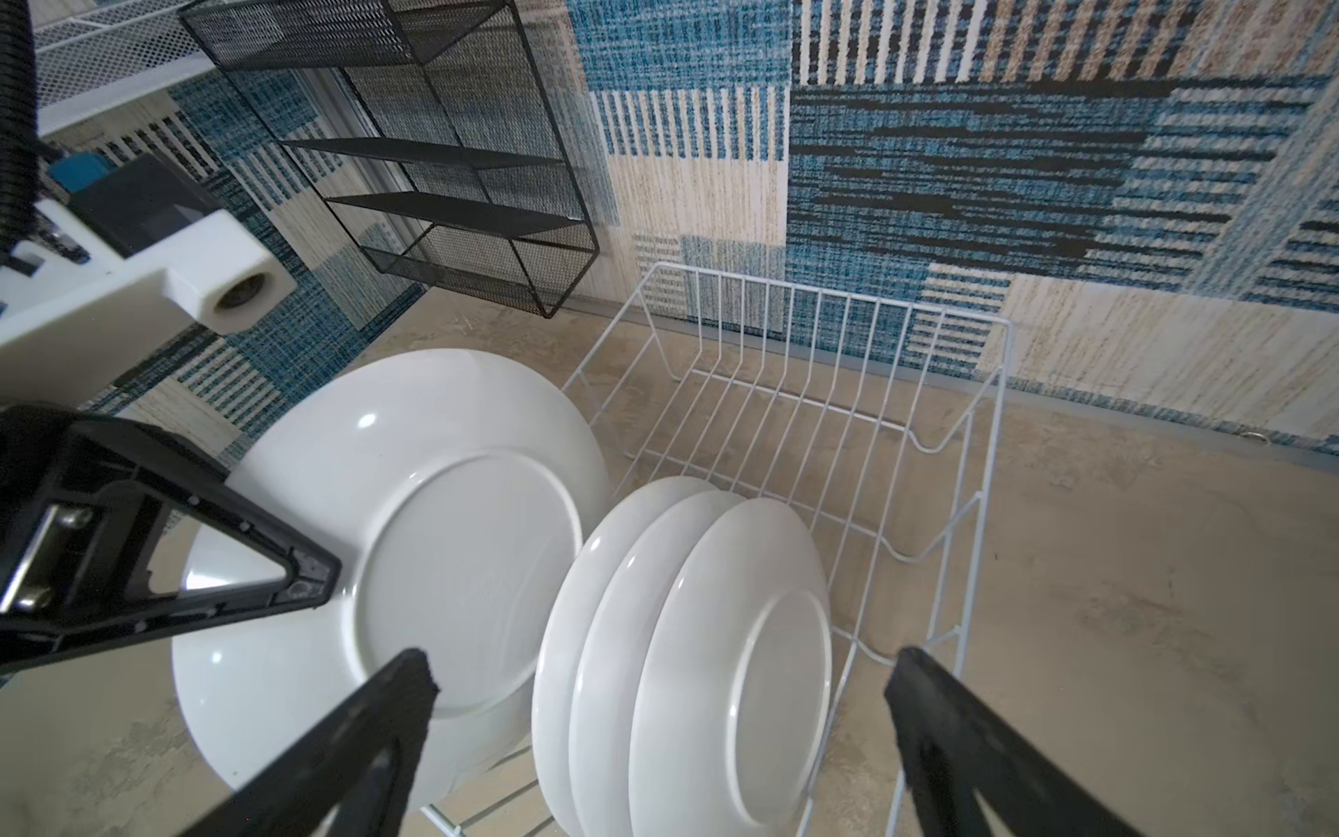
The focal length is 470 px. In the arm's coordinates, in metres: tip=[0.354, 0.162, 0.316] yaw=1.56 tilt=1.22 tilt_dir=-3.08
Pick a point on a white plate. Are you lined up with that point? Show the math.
White plate: pixel (736, 672)
Where the gripper would land if lowered vertically: (723, 793)
Error right in the picture ≈ 0.013 m
Error up in the picture ≈ 0.041 m
Picture right, in the arm's axes = (cos(yaw), sin(yaw)) = (cos(1.56), sin(1.56)) = (0.011, 1.000)
Picture up, in the arm's axes = (-sin(yaw), cos(yaw)) = (-1.000, 0.011)
Move = error right · picture right + error up · picture up = 0.013 · (0.011, 1.000) + 0.041 · (-1.000, 0.011) = (-0.041, 0.013) m
Goal = tip + move = (0.354, 0.162) + (-0.041, 0.013) = (0.313, 0.175) m
Distance to move = √((-0.041)² + 0.013²) = 0.043 m
Lined up (within 0.02 m)? 0.043 ≥ 0.02, so no
